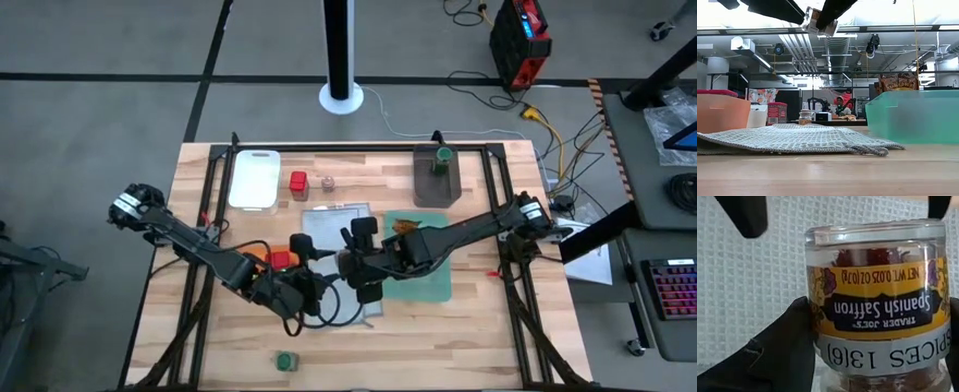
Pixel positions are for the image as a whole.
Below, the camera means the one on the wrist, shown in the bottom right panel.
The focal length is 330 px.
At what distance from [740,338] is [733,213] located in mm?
191

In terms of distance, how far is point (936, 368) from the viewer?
0.290 feet

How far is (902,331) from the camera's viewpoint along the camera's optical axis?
3.22 inches

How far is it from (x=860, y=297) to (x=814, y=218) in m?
0.236

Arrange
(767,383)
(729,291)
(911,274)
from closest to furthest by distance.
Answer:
(767,383) < (911,274) < (729,291)

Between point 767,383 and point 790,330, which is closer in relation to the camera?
point 767,383

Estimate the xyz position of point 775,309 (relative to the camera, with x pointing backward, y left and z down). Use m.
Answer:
(-0.288, 0.044, 0.013)

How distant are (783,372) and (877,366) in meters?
0.027

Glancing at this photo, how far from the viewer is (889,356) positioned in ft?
0.271

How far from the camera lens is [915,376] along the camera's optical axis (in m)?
0.085

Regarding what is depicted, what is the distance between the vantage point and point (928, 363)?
85mm

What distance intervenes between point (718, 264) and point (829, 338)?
0.687ft

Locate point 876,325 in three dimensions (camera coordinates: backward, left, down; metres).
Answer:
(-0.082, -0.012, 0.008)

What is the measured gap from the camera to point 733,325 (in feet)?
0.905

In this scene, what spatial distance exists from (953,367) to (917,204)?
284mm

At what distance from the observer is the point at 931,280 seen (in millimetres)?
83

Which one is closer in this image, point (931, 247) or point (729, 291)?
point (931, 247)

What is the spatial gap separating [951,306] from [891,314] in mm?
26

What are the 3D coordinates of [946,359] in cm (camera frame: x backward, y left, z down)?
(-9.6, -3.5, 1.9)

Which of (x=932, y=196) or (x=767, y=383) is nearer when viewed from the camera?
(x=767, y=383)

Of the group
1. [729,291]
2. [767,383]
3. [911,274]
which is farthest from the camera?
[729,291]

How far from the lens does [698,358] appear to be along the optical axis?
0.266 m

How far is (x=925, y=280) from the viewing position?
3.24 inches
